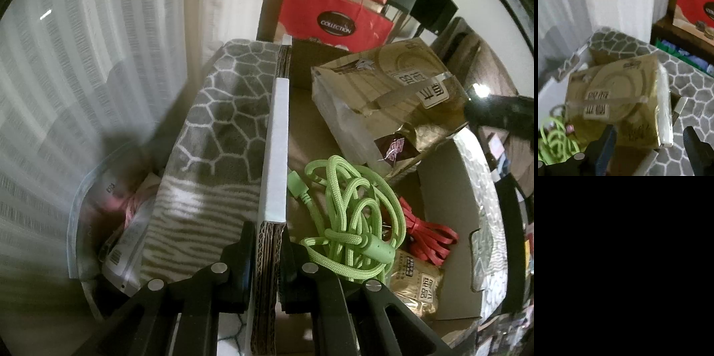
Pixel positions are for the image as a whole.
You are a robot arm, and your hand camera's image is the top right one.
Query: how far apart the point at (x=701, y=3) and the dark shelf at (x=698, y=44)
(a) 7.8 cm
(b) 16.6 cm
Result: b
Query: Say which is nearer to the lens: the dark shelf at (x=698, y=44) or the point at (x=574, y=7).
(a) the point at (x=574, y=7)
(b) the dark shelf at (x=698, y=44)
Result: a
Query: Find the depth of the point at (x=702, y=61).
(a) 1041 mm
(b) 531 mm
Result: b
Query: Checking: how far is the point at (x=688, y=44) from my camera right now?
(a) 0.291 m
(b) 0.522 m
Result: b
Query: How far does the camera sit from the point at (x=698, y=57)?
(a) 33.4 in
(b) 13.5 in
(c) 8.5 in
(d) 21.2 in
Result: d
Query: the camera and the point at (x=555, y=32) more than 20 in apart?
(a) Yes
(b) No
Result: b
